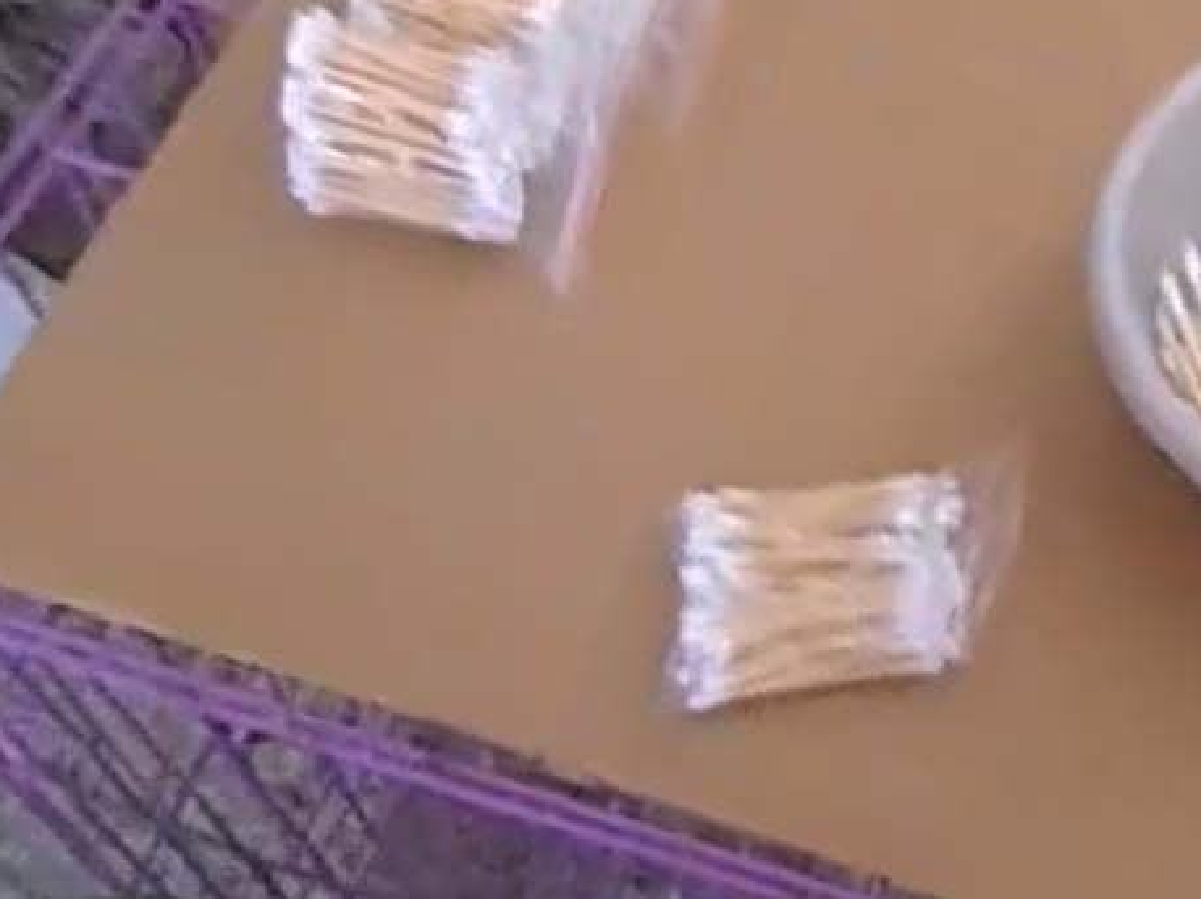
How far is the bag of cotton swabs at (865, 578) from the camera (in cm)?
51.1
